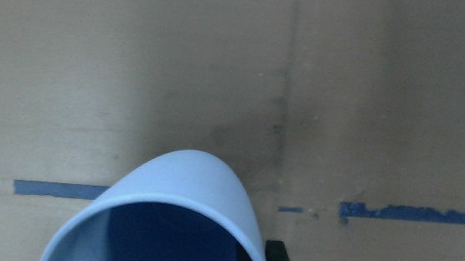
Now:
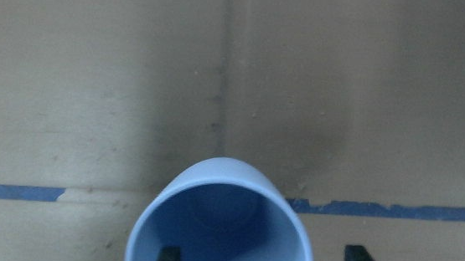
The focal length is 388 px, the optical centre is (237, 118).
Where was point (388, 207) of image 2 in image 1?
[443, 212]
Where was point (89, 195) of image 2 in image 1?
hidden
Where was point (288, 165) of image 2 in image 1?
[347, 168]
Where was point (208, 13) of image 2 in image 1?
[275, 16]
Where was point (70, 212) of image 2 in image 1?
hidden
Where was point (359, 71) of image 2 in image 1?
[421, 78]
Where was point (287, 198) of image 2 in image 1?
[345, 201]
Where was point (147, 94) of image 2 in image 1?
[211, 94]
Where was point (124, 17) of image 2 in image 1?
[191, 16]
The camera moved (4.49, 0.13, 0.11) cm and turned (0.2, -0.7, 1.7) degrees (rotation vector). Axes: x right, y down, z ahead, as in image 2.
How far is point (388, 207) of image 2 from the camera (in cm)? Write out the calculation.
In image 1: (443, 212)
Lens distortion: small
Without the rotation = (443, 212) rotated by (-0.2, 0.7, -1.7) degrees = (452, 208)
Disparity in x = 452 - 388 = 64 px
Pixels from centre = 452 - 237 = 215 px
Depth = (focal length × move right - pixels from centre × move ahead) / disparity = (388 × 4.49 - 215 × 0.11) / 64 = (1742.12 - 23.65) / 64 = 1718.47 / 64 = 26.9 cm
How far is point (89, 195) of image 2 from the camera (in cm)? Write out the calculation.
In image 1: hidden, so can't triangulate
Depth by eye ≈ 26.5 cm
